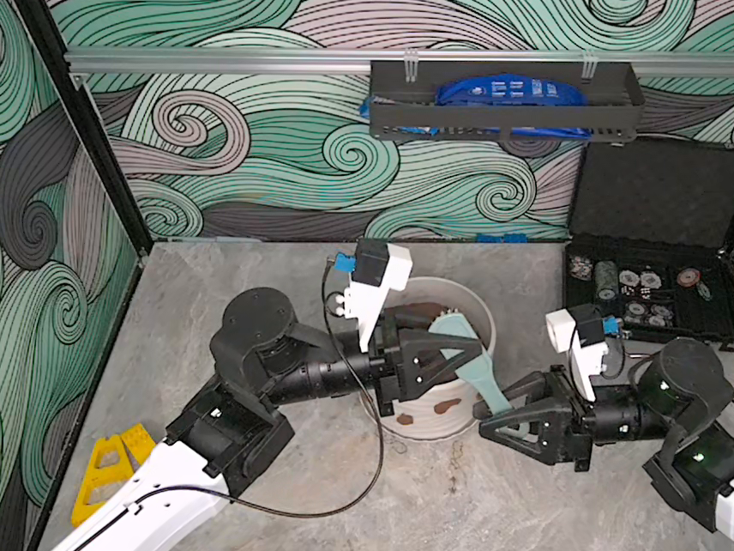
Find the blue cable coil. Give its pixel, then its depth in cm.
(490, 89), 94.3 cm
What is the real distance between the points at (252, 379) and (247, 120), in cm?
70.2
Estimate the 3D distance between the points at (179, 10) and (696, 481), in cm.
92.5
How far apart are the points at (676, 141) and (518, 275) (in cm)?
36.3
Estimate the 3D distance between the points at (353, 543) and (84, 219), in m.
0.704
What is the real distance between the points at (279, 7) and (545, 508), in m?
0.831
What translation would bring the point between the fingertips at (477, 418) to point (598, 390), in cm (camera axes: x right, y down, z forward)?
11.4, -3.1, -2.1
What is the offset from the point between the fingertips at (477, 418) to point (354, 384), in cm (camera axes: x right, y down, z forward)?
-11.5, -4.3, -6.4
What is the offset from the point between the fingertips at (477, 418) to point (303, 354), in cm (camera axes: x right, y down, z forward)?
-15.6, -7.1, -8.3
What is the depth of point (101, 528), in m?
0.450
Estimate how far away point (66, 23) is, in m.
0.939
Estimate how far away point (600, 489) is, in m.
0.912
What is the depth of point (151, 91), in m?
1.028
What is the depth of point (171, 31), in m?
0.958
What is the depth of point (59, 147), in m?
0.996
